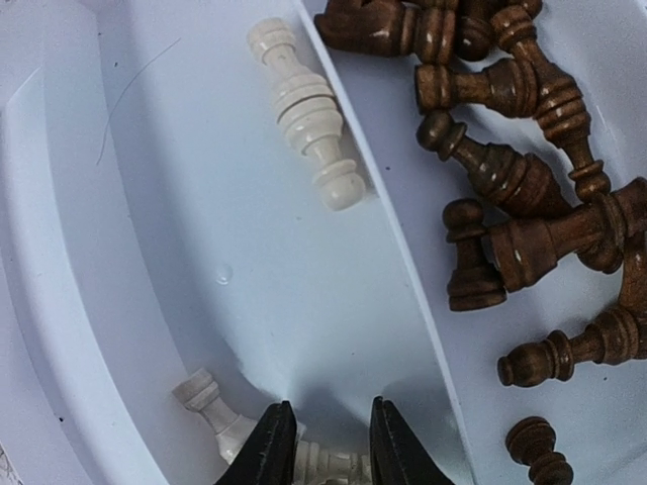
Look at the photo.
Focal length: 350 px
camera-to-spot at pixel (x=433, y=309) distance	0.09 metres
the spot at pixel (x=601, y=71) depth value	0.07 metres
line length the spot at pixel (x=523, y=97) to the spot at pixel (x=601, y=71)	0.04 metres
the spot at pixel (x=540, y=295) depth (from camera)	0.08 metres
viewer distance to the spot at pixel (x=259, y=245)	0.10 metres
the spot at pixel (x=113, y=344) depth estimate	0.08 metres
